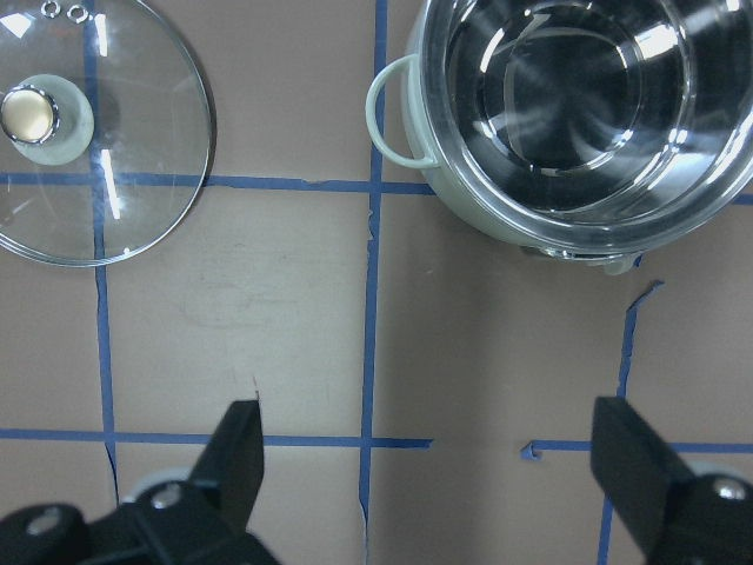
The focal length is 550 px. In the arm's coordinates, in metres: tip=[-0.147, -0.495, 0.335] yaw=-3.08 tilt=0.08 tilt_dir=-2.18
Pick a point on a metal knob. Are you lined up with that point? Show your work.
Metal knob: at (30, 117)
Where the gripper would land: (389, 270)
Gap right in the image: about -0.259 m
Gap up in the image: about 0.124 m
Image right, in the arm's axes = (cos(yaw), sin(yaw)) = (cos(-3.08), sin(-3.08)) = (-0.998, -0.062)
Image up, in the arm's axes = (-sin(yaw), cos(yaw)) = (0.062, -0.998)
Move = gap right * image right + gap up * image up = -0.259 * (-0.998, -0.062) + 0.124 * (0.062, -0.998) = (0.266, -0.108) m
New position = tip + move = (-0.147, -0.495) + (0.266, -0.108) = (0.119, -0.603) m
Distance to move = sqrt(0.266^2 + (-0.108)^2) = 0.287 m
Lined up (within 0.02 m)? 0.287 >= 0.02, so no
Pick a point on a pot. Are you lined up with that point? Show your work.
Pot: at (581, 130)
Where the gripper would land: (389, 270)
Gap right in the image: about 0.150 m
Gap up in the image: about 0.113 m
Image right, in the arm's axes = (cos(yaw), sin(yaw)) = (cos(-3.08), sin(-3.08)) = (-0.998, -0.062)
Image up, in the arm's axes = (-sin(yaw), cos(yaw)) = (0.062, -0.998)
Move = gap right * image right + gap up * image up = 0.150 * (-0.998, -0.062) + 0.113 * (0.062, -0.998) = (-0.143, -0.122) m
New position = tip + move = (-0.147, -0.495) + (-0.143, -0.122) = (-0.290, -0.617) m
Distance to move = sqrt((-0.143)^2 + (-0.122)^2) = 0.188 m
Lined up (within 0.02 m)? 0.188 >= 0.02, so no
